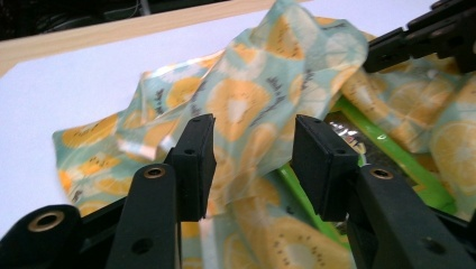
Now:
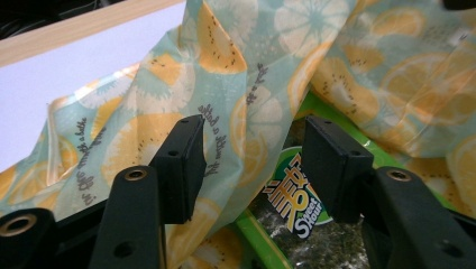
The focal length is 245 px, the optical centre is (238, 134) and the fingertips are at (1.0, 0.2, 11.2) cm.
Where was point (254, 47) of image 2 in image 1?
[308, 57]
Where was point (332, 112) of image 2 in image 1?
[355, 110]
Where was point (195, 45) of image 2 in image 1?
[263, 42]
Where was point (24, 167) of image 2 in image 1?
[126, 114]
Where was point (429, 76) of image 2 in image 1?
[418, 96]
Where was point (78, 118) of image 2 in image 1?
[157, 88]
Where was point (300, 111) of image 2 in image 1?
[334, 107]
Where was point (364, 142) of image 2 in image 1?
[378, 135]
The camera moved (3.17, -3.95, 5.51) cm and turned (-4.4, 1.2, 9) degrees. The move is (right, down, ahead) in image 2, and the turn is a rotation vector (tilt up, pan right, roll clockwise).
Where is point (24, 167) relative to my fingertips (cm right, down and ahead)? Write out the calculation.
Same point in image 1: (126, 114)
Lens distortion: small
Corrected for the turn = (126, 114) rotated by (4.4, -1.2, -9) degrees = (116, 113)
Parallax in x = 116 - 24 = 92 px
Pixels from centre = 116 - 238 = -122 px
Depth = (focal length · move right - pixels from centre · move ahead) / parallax = (245 · 3.17 - (-122) · 5.51) / 92 = (776.65 - (-672.22)) / 92 = 1448.87 / 92 = 15.7 cm
Right of the camera ≈ -13.9 cm
Down from the camera ≈ 2.2 cm
Offset = (right, down, depth) - fingertips = (-13.9, 2.2, 15.7) - (1.0, 0.2, 11.2) = (-14.9, 2.0, 4.5) cm
Between the fingers? no
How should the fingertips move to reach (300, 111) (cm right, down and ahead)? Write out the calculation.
Same point in image 1: (334, 107)
Lens distortion: small
Corrected for the turn = (334, 107) rotated by (4.4, -1.2, -9) degrees = (323, 74)
Parallax in y = 74 - 111 = -37 px
Pixels from centre = 74 - 134 = -60 px
Depth = (focal length · move down - pixels from centre · move ahead) / parallax = (245 · (-3.95) - (-60) · 5.51) / (-37) = (-967.75 - (-330.6)) / (-37) = -637.15 / (-37) = 17.2 cm
Right of the camera = (x - centre x) · depth / focal length = (300 - 238) · 17.2 / 245 = 4.4 cm
Down from the camera = (y - centre y) · depth / focal length = (111 - 134) · 17.2 / 245 = -1.6 cm
Offset = (right, down, depth) - fingertips = (4.4, -1.6, 17.2) - (1.0, 0.2, 11.2) = (3.4, -1.8, 6.0) cm
Between the fingers? no
